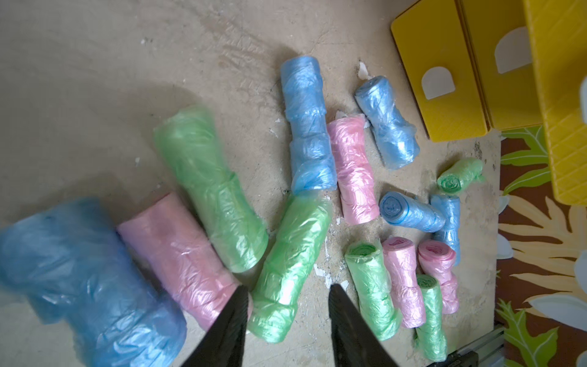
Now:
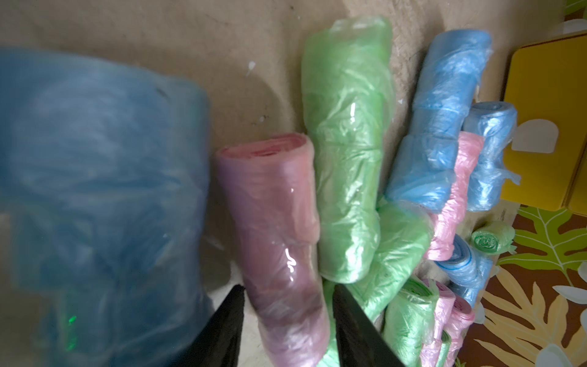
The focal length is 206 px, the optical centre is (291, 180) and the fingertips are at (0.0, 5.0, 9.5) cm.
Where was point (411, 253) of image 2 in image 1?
[307, 227]
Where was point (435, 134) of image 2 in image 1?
[302, 136]
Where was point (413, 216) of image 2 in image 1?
[306, 199]
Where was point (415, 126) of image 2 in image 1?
[293, 133]
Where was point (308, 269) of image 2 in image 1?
[208, 265]
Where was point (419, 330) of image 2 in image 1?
[376, 284]
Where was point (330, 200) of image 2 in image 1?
[207, 220]
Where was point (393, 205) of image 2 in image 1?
[293, 196]
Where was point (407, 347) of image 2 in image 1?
[375, 302]
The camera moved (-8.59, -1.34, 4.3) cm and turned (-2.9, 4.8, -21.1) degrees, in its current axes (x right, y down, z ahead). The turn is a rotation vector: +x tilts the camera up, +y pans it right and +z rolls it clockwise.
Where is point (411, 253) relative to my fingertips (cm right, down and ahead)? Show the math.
Same point in image 1: (307, 227)
Lens distortion: small
Corrected for the turn = (307, 227) rotated by (2.9, -4.8, 21.1) degrees = (274, 216)
Disparity in x = 274 - 411 = -137 px
Pixels from centre = 274 - 291 = -17 px
Depth = (focal length * move right - pixels from centre * move ahead) / disparity = (206 * (-8.59) - (-17) * 4.3) / (-137) = (-1769.54 - (-73.1)) / (-137) = -1696.44 / (-137) = 12.4 cm
Right of the camera ~ 7.2 cm
Down from the camera ~ 4.1 cm
Offset = (right, down, depth) - fingertips = (7.2, 4.1, 12.4) - (0.0, 5.0, 9.5) = (7.2, -0.9, 2.9) cm
Is that point where the fingertips would close? no
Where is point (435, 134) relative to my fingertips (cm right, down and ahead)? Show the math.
Same point in image 1: (302, 136)
Lens distortion: small
Corrected for the turn = (302, 136) rotated by (2.9, -4.8, 21.1) degrees = (302, 129)
Disparity in x = 302 - 435 = -133 px
Pixels from centre = 302 - 291 = 11 px
Depth = (focal length * move right - pixels from centre * move ahead) / disparity = (206 * (-8.59) - 11 * 4.3) / (-133) = (-1769.54 - 47.3) / (-133) = -1816.84 / (-133) = 13.7 cm
Right of the camera ~ 9.6 cm
Down from the camera ~ -2.8 cm
Offset = (right, down, depth) - fingertips = (9.6, -2.8, 13.7) - (0.0, 5.0, 9.5) = (9.6, -7.8, 4.2) cm
Is that point where the fingertips would close? no
